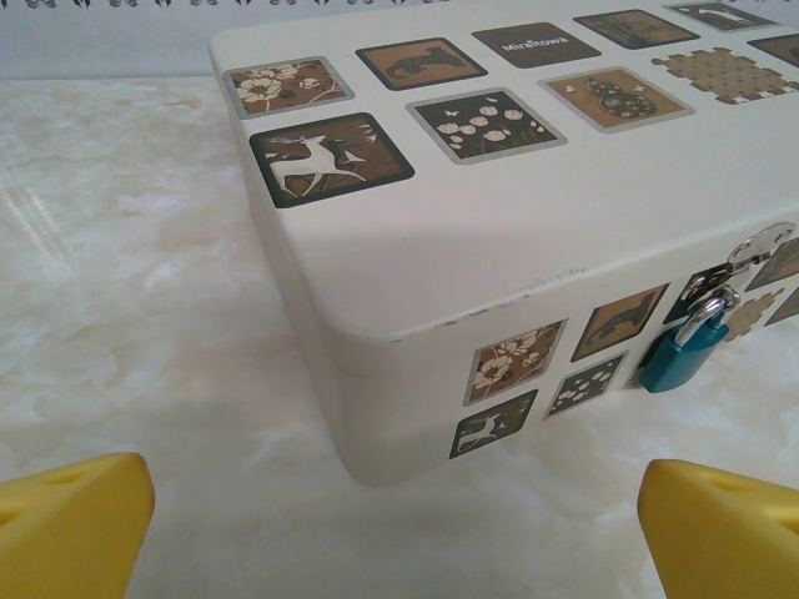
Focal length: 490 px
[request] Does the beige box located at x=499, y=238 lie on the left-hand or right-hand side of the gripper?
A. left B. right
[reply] B
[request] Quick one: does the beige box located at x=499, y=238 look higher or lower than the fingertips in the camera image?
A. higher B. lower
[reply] A
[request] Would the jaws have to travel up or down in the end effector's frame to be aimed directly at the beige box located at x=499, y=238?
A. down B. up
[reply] B
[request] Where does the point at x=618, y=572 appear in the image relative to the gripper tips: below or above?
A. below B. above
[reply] A
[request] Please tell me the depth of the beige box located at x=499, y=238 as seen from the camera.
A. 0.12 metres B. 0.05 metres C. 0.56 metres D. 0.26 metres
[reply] A
